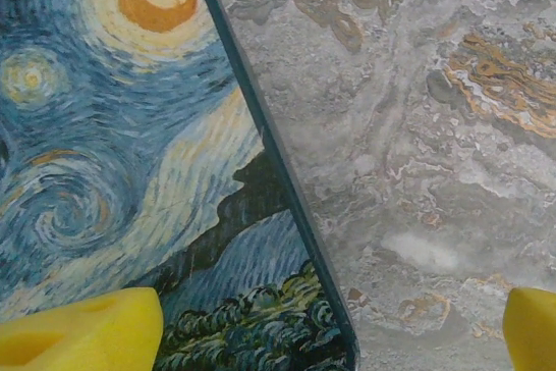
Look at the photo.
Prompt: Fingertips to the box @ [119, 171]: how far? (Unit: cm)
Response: 6.1

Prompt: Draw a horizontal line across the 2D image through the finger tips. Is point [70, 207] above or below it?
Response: above

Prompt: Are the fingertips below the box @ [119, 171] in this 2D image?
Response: yes

